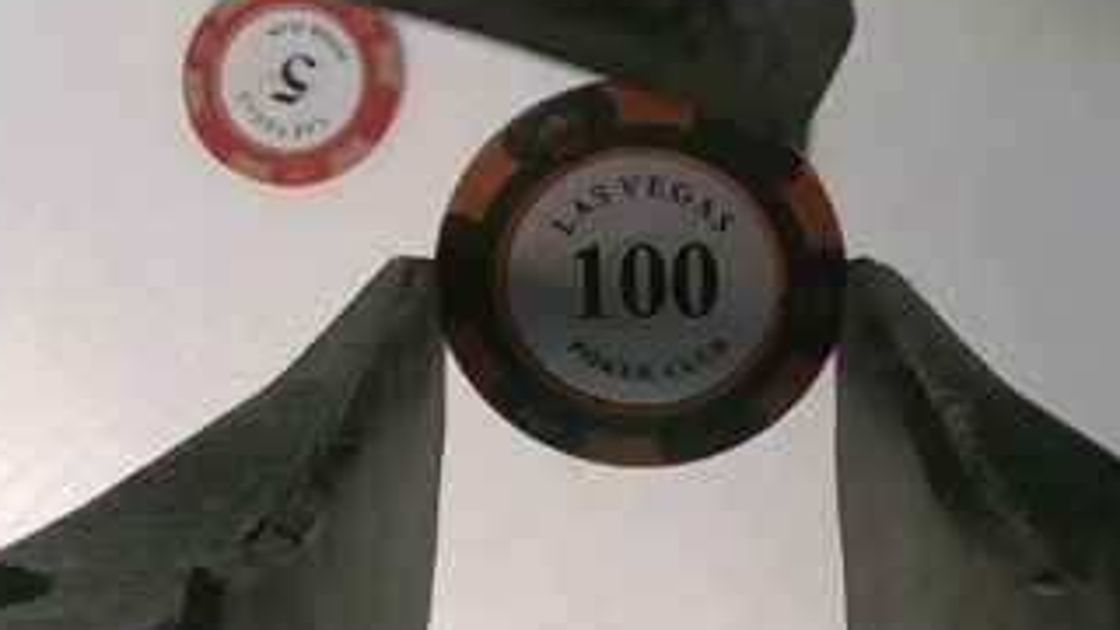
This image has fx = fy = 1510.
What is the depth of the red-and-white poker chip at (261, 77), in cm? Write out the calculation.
True size ≈ 4.0 cm
Edge pixels: (186, 54), (389, 118)
Apparent size = √((389 − 186)² + (118 − 54)²) = 213 px
Depth = focal length × true size / apparent size = 1510 × 4.0 / 213 = 28.4 cm
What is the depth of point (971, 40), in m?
0.28
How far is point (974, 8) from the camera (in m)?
0.28
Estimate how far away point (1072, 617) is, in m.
0.07
